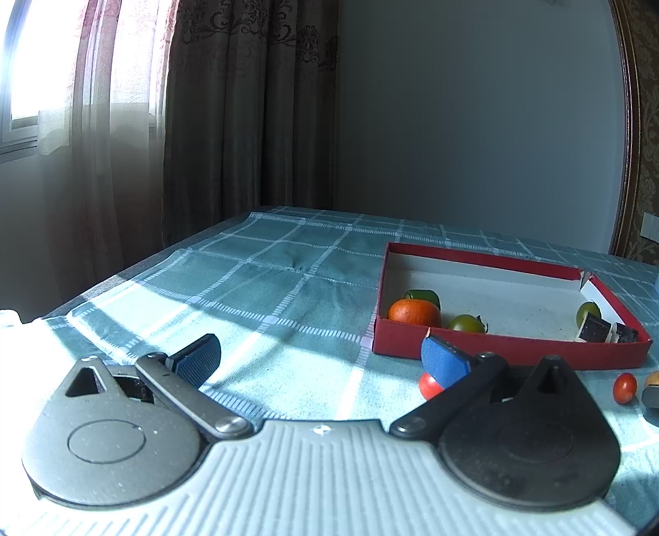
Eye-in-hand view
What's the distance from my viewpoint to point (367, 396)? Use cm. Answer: 19.7
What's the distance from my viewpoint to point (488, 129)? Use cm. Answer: 99.9
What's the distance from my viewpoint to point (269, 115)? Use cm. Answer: 94.6
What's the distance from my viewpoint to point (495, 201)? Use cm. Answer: 106.9
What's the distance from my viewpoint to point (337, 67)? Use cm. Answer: 119.9
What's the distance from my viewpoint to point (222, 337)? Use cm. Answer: 24.9
